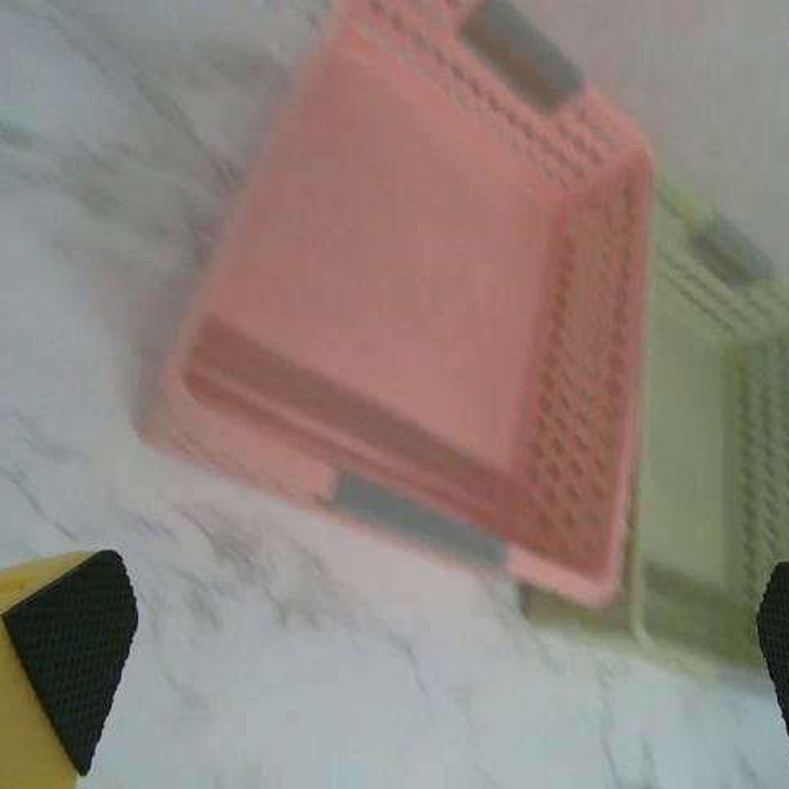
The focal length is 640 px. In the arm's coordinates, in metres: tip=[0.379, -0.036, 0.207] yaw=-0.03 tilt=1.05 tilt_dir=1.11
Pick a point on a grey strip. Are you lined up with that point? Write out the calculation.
Grey strip: pixel (365, 500)
Spot straight below the gripper: (142, 629)
Offset right in the image ≈ 0.047 m
Offset up in the image ≈ 0.042 m
Image right, in the arm's axes = (cos(yaw), sin(yaw)) = (cos(-0.03), sin(-0.03)) = (1.000, -0.030)
Image up, in the arm's axes = (-sin(yaw), cos(yaw)) = (0.030, 1.000)
Move = offset right × image right + offset up × image up = 0.047 × (1.000, -0.030) + 0.042 × (0.030, 1.000) = (0.048, 0.041) m
Goal = tip + move = (0.379, -0.036) + (0.048, 0.041) = (0.427, 0.005) m
Distance to move = √(0.048² + 0.041²) = 0.063 m
Lined up (within 0.02 m)? 0.063 ≥ 0.02, so no
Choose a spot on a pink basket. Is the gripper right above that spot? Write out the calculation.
Pink basket: pixel (405, 354)
Spot straight below the gripper: (142, 629)
Offset right in the image ≈ 0.106 m
Offset up in the image ≈ 0.145 m
Image right, in the arm's axes = (cos(yaw), sin(yaw)) = (cos(-0.03), sin(-0.03)) = (1.000, -0.030)
Image up, in the arm's axes = (-sin(yaw), cos(yaw)) = (0.030, 1.000)
Move = offset right × image right + offset up × image up = 0.106 × (1.000, -0.030) + 0.145 × (0.030, 1.000) = (0.110, 0.142) m
Goal = tip + move = (0.379, -0.036) + (0.110, 0.142) = (0.489, 0.106) m
Distance to move = √(0.110² + 0.142²) = 0.180 m
Lined up (within 0.02 m)? 0.180 ≥ 0.02, so no
